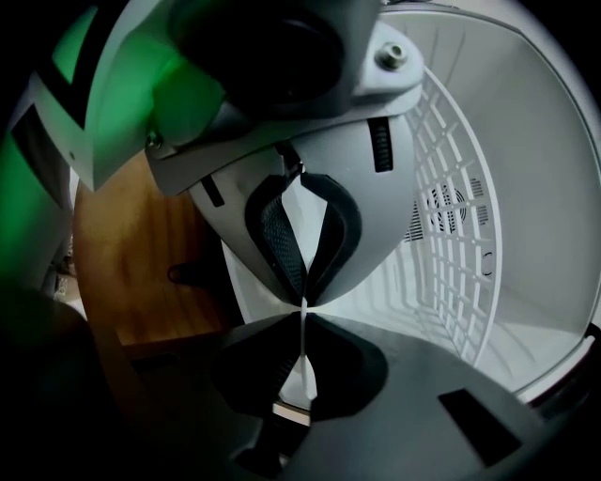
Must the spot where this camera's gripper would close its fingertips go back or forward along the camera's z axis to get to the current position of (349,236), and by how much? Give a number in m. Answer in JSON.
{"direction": "back", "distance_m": 0.029}

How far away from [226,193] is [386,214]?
84 millimetres

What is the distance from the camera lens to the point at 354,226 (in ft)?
0.241

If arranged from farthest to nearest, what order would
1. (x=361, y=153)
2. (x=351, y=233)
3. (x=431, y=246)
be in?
(x=431, y=246)
(x=351, y=233)
(x=361, y=153)

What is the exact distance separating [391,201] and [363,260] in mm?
40

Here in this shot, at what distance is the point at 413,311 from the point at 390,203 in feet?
0.738

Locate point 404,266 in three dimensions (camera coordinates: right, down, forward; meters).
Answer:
(0.170, 0.042, 0.204)

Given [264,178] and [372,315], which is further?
[372,315]

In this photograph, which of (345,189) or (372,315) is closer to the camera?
(345,189)

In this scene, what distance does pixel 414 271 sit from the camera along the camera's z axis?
198mm

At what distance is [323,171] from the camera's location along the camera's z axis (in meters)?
0.059

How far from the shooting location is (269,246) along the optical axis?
91 millimetres

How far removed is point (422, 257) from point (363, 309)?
0.133m

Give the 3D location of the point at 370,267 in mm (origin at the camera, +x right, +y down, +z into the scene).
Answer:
(46, 18, 88)

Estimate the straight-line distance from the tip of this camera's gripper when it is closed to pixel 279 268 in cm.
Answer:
3.6

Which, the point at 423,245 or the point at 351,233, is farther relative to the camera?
the point at 423,245

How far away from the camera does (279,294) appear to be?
109 millimetres

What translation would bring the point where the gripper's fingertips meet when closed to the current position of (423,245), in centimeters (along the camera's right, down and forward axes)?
(21.3, -4.5, 8.9)

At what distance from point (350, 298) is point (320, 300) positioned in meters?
0.146

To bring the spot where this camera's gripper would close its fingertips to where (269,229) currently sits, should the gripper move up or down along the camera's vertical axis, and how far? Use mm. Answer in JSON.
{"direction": "up", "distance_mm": 60}

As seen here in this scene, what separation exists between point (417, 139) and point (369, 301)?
0.315 meters

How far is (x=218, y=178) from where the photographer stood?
6.3cm

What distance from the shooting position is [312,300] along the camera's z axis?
0.110 m

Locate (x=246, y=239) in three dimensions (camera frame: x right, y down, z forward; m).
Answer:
(-0.034, -0.001, 0.085)

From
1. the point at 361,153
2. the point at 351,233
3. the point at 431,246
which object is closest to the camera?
the point at 361,153

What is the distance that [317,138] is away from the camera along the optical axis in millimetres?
51

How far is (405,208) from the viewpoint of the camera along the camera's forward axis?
2.43 inches
